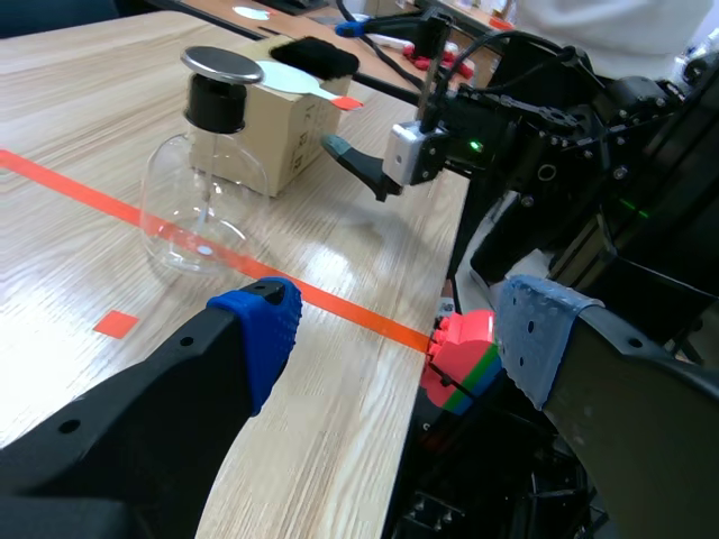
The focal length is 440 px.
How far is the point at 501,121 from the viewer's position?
35.0cm

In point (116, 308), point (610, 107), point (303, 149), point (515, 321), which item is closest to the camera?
point (515, 321)

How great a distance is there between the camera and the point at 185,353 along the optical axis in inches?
3.47

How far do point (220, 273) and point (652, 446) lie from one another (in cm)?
32.5

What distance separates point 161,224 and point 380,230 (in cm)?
21.2

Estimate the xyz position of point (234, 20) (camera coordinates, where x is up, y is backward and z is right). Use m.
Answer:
(0.479, -0.811, -0.239)

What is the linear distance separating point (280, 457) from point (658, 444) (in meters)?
0.225

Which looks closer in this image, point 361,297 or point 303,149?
point 361,297

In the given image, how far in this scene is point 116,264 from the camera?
33.2cm

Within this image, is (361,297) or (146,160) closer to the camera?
(361,297)

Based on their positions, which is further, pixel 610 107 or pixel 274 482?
pixel 610 107

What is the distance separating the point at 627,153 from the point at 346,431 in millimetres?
306

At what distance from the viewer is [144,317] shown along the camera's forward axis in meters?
0.306

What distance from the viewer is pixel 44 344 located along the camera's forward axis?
271 mm

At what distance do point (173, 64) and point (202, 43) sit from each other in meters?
0.114

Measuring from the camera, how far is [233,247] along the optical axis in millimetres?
381

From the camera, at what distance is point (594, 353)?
9.3cm

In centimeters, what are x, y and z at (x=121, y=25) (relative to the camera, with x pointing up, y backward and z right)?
(38.1, -65.4, -36.2)

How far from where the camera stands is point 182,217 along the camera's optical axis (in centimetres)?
32.4

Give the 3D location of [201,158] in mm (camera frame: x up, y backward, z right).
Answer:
(81, -297, -109)

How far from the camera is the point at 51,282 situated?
30.4 centimetres

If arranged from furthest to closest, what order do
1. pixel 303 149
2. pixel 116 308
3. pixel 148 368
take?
pixel 303 149 > pixel 116 308 > pixel 148 368

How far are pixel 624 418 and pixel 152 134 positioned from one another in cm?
50.9
